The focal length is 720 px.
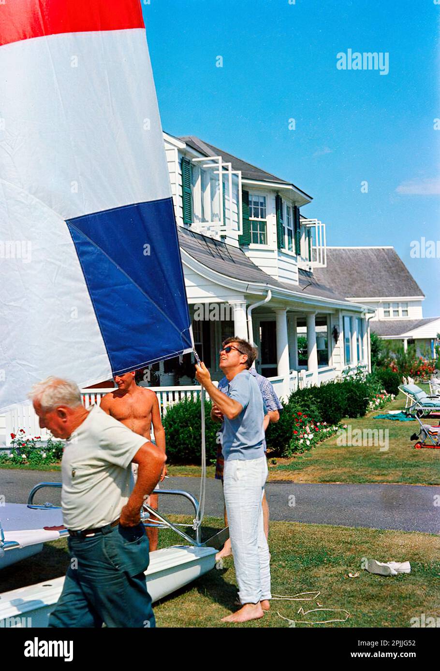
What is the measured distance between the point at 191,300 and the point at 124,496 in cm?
1089

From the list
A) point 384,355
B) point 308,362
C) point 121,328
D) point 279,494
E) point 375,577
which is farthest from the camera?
point 384,355

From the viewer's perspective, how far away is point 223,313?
16844 millimetres

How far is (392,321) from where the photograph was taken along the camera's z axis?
51.2 metres

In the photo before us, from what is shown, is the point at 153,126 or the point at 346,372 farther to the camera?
the point at 346,372

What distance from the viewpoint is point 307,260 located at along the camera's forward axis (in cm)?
2534

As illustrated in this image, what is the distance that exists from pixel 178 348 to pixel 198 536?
6.19 feet

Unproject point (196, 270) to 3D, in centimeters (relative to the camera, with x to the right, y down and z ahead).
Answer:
(-48, -129, 1438)

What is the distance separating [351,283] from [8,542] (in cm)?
4757

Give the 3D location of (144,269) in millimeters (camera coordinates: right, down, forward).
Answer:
(-525, -461, 5020)

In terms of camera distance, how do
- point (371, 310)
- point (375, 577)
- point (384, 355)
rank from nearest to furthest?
1. point (375, 577)
2. point (371, 310)
3. point (384, 355)

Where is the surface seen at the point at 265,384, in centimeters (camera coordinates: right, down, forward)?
(44, 48, 695)

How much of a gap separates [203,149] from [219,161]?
163cm

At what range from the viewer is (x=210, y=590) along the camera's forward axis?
6.06m

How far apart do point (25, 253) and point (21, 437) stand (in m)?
9.85

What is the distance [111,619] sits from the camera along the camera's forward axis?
3.60 m

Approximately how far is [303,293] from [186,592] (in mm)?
14256

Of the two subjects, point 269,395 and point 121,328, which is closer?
point 121,328

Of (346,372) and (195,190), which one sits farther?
(346,372)

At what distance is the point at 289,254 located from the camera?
21.5 metres

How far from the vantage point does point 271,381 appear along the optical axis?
15773 mm

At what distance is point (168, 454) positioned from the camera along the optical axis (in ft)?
41.4

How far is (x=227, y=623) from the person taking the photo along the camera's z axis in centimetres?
516
